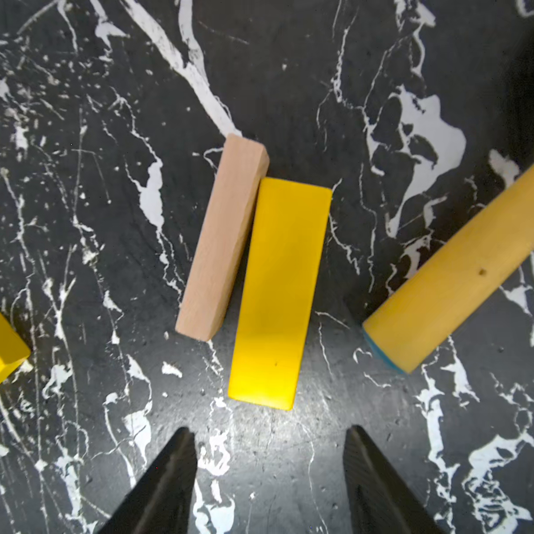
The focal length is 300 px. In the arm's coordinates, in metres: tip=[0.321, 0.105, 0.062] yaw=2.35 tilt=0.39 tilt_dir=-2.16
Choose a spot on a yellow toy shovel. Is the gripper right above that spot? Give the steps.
Yellow toy shovel: pixel (466, 265)
Where the gripper would land: (280, 388)
Gap right in the image ≈ 0.068 m
Gap up in the image ≈ 0.051 m
Image right, in the arm's axes = (cos(yaw), sin(yaw)) = (cos(2.35), sin(2.35)) = (-0.703, 0.711)
Image up, in the arm's axes = (-sin(yaw), cos(yaw)) = (-0.711, -0.703)
Move = gap right * image right + gap up * image up = 0.068 * (-0.703, 0.711) + 0.051 * (-0.711, -0.703) = (-0.084, 0.012) m
Target = tip + move = (0.321, 0.105) + (-0.084, 0.012) = (0.237, 0.117) m
Length of the move = sqrt((-0.084)^2 + 0.012^2) = 0.085 m
Lined up (within 0.02 m)? 0.085 >= 0.02, so no
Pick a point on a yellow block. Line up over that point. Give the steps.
Yellow block: pixel (290, 219)
Where the gripper would land: (280, 388)
Gap right in the image ≈ 0.005 m
Gap up in the image ≈ 0.067 m
Image right, in the arm's axes = (cos(yaw), sin(yaw)) = (cos(2.35), sin(2.35)) = (-0.703, 0.711)
Image up, in the arm's axes = (-sin(yaw), cos(yaw)) = (-0.711, -0.703)
Move = gap right * image right + gap up * image up = 0.005 * (-0.703, 0.711) + 0.067 * (-0.711, -0.703) = (-0.051, -0.044) m
Target = tip + move = (0.321, 0.105) + (-0.051, -0.044) = (0.270, 0.061) m
Length of the move = sqrt((-0.051)^2 + (-0.044)^2) = 0.067 m
Already lined up (within 0.02 m)? 0.067 >= 0.02, so no
